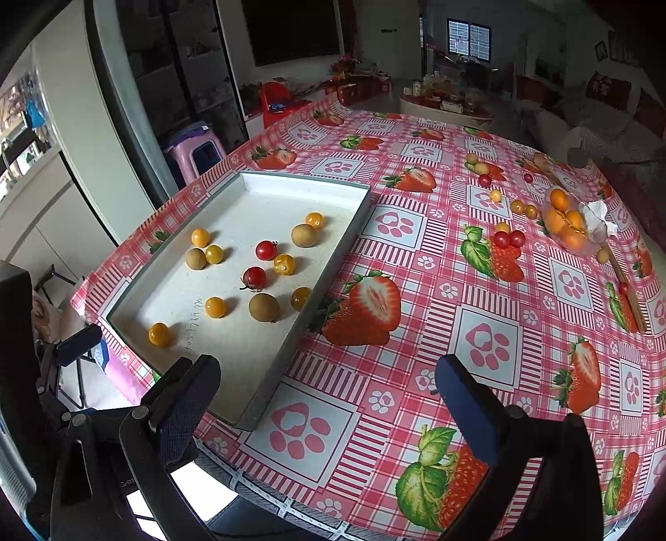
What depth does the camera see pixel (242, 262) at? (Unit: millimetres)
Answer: around 276 millimetres
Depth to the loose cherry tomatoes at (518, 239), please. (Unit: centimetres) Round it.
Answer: around 24 centimetres
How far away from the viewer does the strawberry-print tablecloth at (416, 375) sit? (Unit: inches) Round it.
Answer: around 7 inches
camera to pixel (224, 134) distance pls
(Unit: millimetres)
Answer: around 1670 millimetres
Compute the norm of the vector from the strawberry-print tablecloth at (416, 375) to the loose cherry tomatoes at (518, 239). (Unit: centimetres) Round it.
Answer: around 21 centimetres
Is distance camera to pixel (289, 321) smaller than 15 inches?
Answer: yes
